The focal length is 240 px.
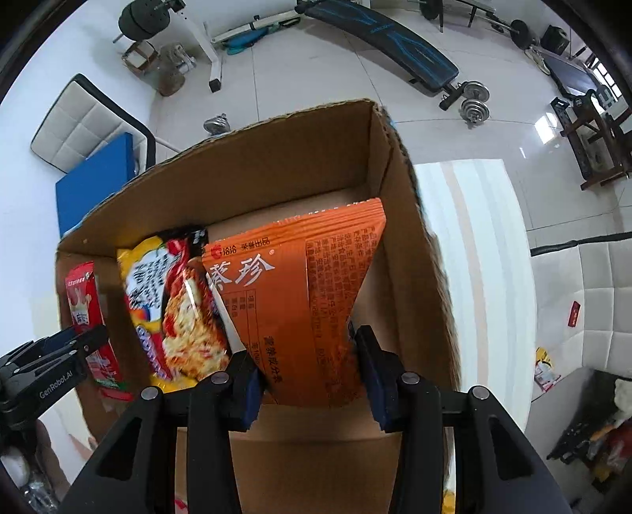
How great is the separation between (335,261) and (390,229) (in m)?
0.09

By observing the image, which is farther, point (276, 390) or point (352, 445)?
point (352, 445)

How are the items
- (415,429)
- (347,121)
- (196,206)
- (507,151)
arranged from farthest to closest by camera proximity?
(507,151), (196,206), (347,121), (415,429)

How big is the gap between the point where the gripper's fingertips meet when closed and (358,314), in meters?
0.07

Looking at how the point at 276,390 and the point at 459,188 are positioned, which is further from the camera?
the point at 459,188

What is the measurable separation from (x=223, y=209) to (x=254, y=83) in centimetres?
126.6

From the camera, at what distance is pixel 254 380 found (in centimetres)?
8.6

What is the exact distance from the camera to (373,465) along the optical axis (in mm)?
150

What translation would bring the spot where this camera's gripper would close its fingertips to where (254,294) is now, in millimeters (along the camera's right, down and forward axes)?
(-22, -28, -45)

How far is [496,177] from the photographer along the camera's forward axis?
18.8 centimetres

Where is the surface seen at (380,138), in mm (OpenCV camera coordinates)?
(35, -67, 110)

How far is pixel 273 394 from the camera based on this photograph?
96mm

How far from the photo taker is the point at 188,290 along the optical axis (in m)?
0.19

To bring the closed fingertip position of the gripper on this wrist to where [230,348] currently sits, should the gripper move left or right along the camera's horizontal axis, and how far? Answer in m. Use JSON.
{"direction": "left", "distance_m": 0.075}

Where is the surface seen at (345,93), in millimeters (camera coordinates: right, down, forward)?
(146, -813, 912)

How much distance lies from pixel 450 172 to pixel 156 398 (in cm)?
26.6

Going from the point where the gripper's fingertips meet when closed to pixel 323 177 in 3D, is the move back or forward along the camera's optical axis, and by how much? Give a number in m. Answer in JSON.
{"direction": "forward", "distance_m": 0.042}

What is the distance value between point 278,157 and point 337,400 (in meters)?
0.13

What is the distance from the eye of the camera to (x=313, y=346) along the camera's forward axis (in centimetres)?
8.6

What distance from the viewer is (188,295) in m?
0.19

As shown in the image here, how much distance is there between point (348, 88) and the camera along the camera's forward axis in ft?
2.98

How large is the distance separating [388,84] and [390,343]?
1202 mm

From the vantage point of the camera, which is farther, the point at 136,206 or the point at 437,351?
the point at 136,206

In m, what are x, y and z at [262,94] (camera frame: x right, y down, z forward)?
(-0.255, -0.885, 0.984)

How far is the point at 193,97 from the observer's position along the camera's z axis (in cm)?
107.5

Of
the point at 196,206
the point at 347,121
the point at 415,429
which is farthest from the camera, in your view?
the point at 196,206

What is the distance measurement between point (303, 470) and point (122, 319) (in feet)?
0.87
